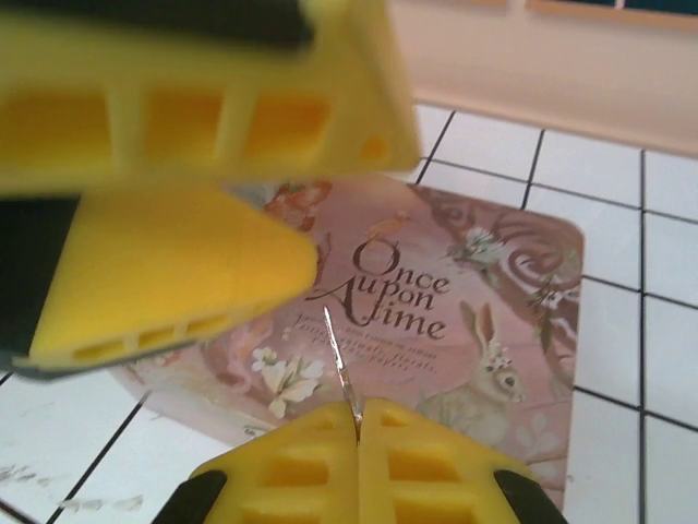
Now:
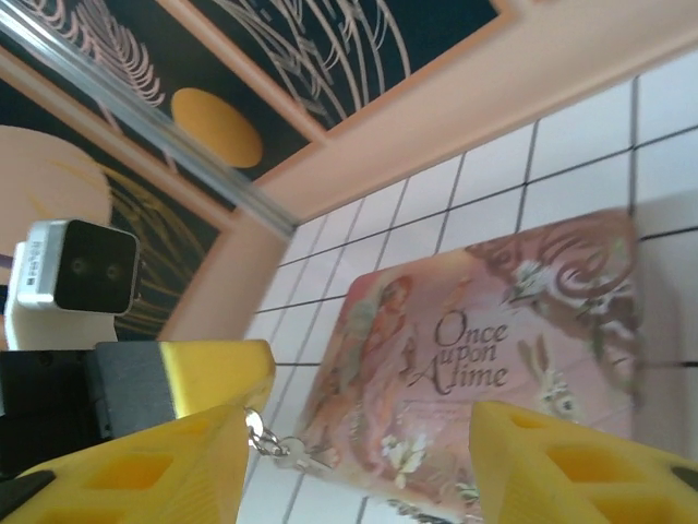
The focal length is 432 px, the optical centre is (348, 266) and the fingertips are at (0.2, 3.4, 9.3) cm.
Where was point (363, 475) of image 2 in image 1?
[216, 387]
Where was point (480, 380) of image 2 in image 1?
[409, 325]
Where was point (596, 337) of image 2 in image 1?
[544, 327]
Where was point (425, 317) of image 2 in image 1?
[344, 232]
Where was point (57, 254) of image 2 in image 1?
out of view
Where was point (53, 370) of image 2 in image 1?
out of view
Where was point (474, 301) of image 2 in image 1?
[412, 242]
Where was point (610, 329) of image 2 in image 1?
[558, 324]
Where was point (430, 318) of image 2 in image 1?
[350, 235]
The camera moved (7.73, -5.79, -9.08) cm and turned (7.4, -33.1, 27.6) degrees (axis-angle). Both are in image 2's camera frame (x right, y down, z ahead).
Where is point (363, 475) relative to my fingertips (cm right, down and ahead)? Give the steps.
Match in image 1: (216, 387)
Lens distortion: small
With the camera's turn undone = (216, 387) rotated by (-7.4, 33.1, -27.6) degrees = (557, 443)
Disparity in x = 557 − 363 = 194 px
Pixels from centre = 557 − 348 = 209 px
Depth = (focal length × move right − pixels from centre × move ahead) ÷ disparity = (432 × 7.73 − 209 × (-9.08)) ÷ 194 = (3339.36 − (-1897.72)) ÷ 194 = 5237.08 ÷ 194 = 27.0 cm
Right of the camera = (x − centre x) × depth ÷ focal length = (363 − 348) × 27.0 ÷ 432 = 0.9 cm
Down from the camera = (y − centre y) × depth ÷ focal length = (475 − 266) × 27.0 ÷ 432 = 13.1 cm
Offset = (right, down, depth) − fingertips = (0.9, 13.1, 27.0) − (0.2, 3.4, 9.3) = (0.7, 9.7, 17.7) cm
Between the fingers? no
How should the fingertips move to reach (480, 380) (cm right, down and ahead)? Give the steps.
Match in image 1: (409, 325)
Lens distortion: small
With the camera's turn undone = (409, 325) rotated by (-7.4, 33.1, -27.6) degrees = (769, 289)
Disparity in x = 769 − 480 = 289 px
Pixels from centre = 769 − 348 = 421 px
Depth = (focal length × move right − pixels from centre × move ahead) ÷ disparity = (432 × 7.73 − 421 × (-9.08)) ÷ 289 = (3339.36 − (-3822.68)) ÷ 289 = 7162.04 ÷ 289 = 24.8 cm
Right of the camera = (x − centre x) × depth ÷ focal length = (480 − 348) × 24.8 ÷ 432 = 7.6 cm
Down from the camera = (y − centre y) × depth ÷ focal length = (380 − 266) × 24.8 ÷ 432 = 6.5 cm
Offset = (right, down, depth) − fingertips = (7.6, 6.5, 24.8) − (0.2, 3.4, 9.3) = (7.4, 3.1, 15.5) cm
Between the fingers? no
